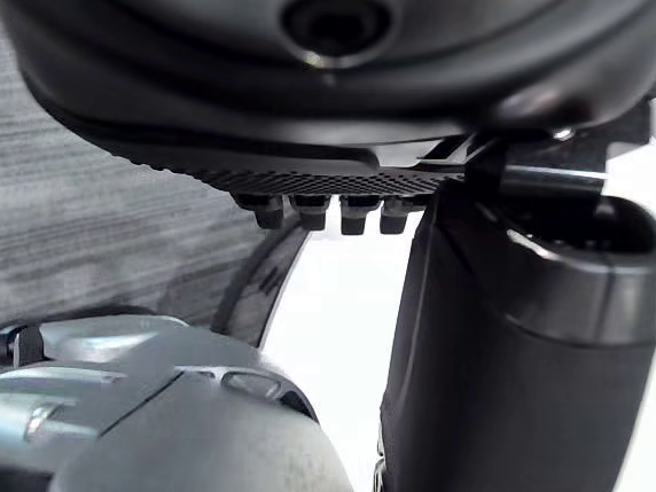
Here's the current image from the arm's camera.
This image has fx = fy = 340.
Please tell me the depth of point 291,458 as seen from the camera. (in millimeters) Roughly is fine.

109 mm.

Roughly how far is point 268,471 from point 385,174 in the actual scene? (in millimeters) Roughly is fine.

90 mm.

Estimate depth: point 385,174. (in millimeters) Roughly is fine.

75 mm.

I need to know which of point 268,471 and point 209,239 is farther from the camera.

Point 209,239.

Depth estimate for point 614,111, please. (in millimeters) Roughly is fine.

49 mm.

